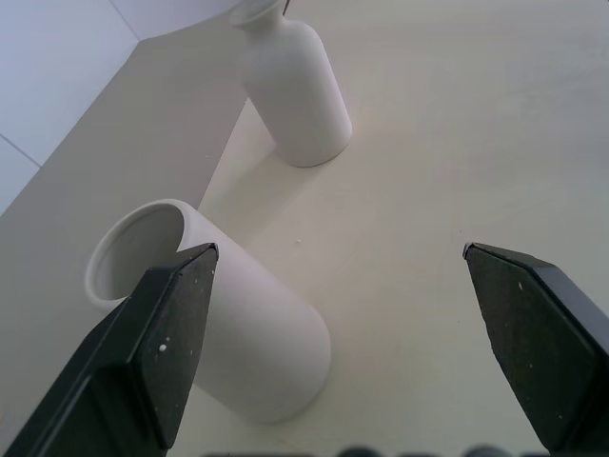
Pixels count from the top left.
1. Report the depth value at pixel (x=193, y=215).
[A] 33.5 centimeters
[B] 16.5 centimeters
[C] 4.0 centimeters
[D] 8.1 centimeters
B
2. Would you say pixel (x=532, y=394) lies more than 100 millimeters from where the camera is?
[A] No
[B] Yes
A
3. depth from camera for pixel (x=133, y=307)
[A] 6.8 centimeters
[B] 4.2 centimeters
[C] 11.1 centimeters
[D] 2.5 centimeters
A
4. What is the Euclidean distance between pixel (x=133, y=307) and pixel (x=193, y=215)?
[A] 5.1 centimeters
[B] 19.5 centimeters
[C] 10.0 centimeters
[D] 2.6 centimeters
C
